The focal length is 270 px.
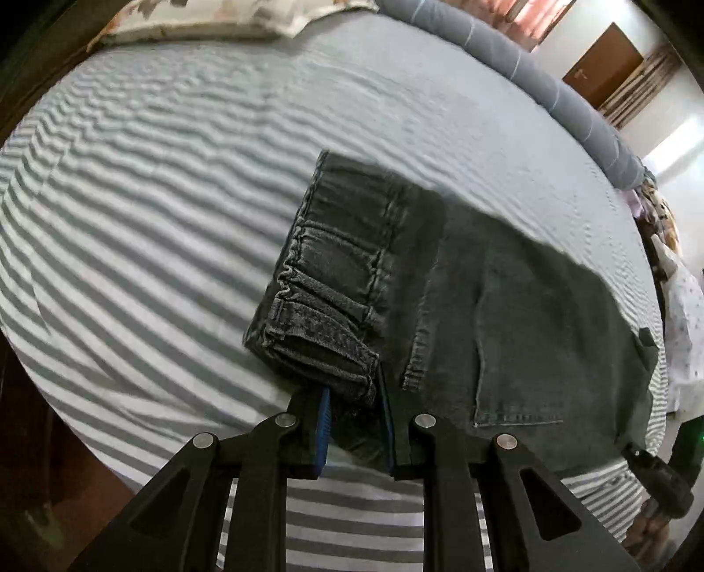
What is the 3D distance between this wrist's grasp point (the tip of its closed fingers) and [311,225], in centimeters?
7.4

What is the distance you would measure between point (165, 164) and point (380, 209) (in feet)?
0.523

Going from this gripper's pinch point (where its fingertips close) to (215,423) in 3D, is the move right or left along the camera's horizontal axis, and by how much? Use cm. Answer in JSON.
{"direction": "left", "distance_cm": 6.9}

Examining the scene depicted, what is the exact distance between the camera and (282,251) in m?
0.149

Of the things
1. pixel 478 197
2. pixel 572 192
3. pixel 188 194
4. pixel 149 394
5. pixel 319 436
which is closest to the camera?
pixel 319 436

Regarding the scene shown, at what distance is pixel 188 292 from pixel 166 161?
4.33 inches

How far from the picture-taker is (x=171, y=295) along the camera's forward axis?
0.413 feet

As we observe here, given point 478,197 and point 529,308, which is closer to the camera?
point 529,308

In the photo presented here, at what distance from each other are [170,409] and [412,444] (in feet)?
0.389

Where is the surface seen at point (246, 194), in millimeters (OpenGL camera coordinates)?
(-68, 67, -158)

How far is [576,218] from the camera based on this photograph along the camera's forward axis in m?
0.315

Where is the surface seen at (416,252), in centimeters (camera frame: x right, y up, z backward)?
(3.8, 2.6, -15.2)

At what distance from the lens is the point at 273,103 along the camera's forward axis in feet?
0.624

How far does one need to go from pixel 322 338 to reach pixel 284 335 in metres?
0.015

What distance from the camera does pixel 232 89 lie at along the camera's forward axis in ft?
0.608

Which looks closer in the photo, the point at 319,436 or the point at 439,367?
the point at 319,436

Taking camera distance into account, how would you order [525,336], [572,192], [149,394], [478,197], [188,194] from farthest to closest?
[572,192], [478,197], [525,336], [188,194], [149,394]

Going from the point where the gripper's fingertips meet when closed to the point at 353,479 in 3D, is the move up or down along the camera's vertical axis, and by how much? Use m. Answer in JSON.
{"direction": "down", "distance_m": 0.062}

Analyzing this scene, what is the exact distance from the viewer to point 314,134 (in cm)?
18.9

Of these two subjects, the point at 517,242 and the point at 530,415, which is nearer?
the point at 530,415

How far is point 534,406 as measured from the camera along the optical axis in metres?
0.162

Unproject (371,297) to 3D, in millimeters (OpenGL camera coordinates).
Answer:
(10, 0, -132)

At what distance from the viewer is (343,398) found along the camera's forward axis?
104 mm

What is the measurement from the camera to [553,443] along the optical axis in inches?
6.42

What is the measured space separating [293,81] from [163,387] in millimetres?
290

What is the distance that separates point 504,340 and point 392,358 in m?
0.093

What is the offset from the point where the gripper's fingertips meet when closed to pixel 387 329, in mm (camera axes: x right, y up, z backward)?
(18, 19, -1)
